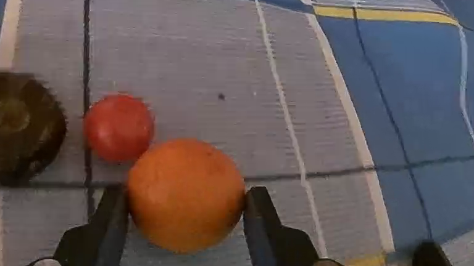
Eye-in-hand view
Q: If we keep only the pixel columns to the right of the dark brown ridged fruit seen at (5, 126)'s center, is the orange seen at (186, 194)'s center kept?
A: Yes.
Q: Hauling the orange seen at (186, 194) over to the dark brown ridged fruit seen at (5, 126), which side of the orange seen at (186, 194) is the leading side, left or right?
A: Left.
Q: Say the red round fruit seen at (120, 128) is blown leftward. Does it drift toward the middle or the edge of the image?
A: The edge.
